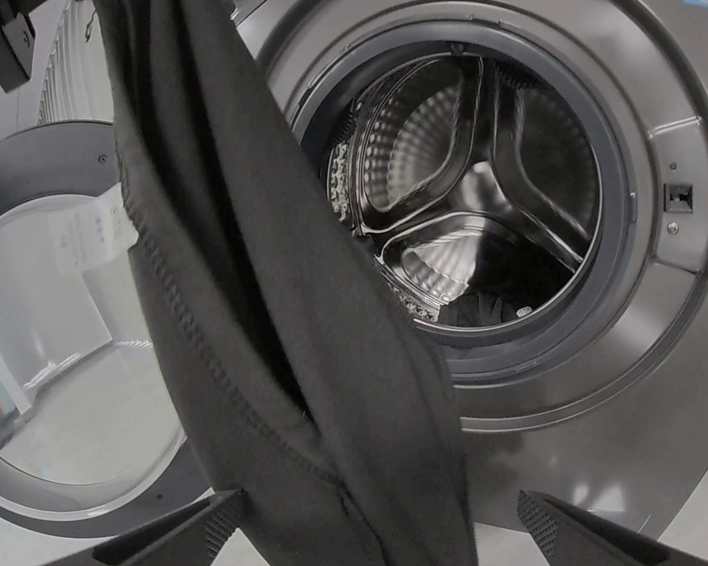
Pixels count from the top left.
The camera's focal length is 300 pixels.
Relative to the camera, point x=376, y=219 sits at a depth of 61.6 centimetres.
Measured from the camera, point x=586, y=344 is 20.1 centimetres away.
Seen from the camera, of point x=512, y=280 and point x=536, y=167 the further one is point x=512, y=280.
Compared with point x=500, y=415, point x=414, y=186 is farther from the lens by 27.3 centimetres.
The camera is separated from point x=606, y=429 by 20.2 centimetres.
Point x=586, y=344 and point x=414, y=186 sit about 41.6 centimetres from each other.
